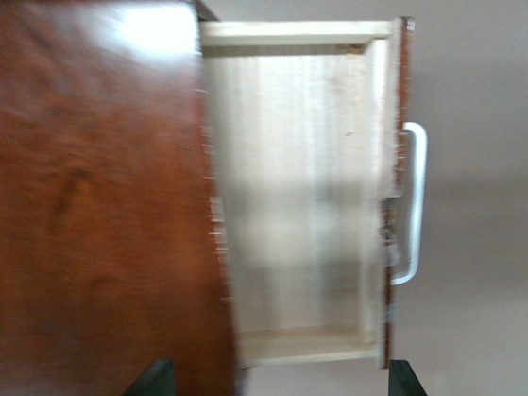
Prompt: how far forward must the claw go to be level with the handle
In cm, please.
Response: 33.5 cm

Prompt: lateral offset of the handle from the gripper fingers, in cm?
Response: 15.8 cm to the right

